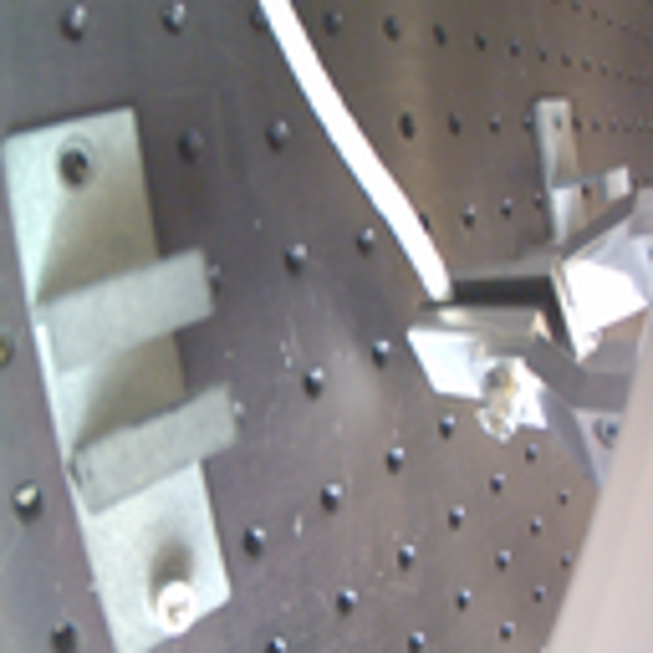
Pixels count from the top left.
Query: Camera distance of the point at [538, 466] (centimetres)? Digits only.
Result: 21
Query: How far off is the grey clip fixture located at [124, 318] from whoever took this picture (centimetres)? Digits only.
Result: 9
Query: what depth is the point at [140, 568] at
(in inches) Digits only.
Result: 4
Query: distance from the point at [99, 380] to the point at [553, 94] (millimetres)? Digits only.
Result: 214
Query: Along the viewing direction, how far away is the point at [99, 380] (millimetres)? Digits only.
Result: 108
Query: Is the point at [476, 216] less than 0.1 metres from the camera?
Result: no
